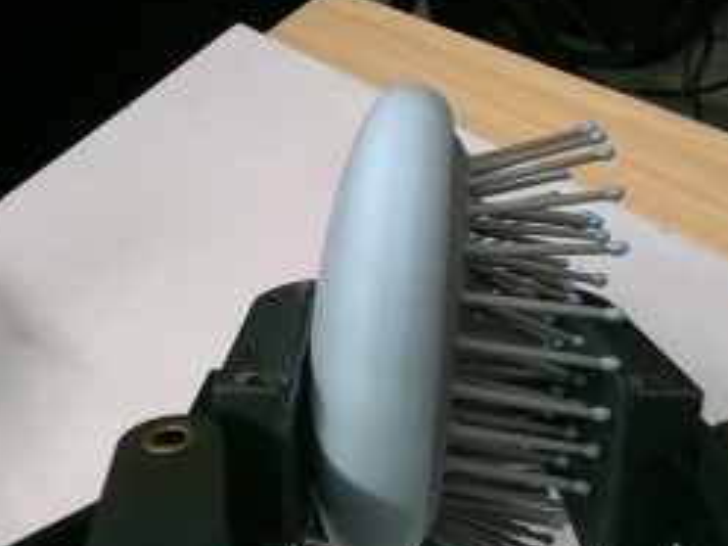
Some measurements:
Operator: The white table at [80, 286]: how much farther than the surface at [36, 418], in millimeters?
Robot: 55 mm
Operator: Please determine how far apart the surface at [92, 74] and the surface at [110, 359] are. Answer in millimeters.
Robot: 796 mm
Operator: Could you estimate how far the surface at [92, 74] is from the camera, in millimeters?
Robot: 1021 mm
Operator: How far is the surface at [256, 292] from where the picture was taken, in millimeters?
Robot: 376 mm
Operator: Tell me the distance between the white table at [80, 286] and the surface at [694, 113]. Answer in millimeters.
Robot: 1248 mm
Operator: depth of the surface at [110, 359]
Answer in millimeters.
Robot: 375 mm
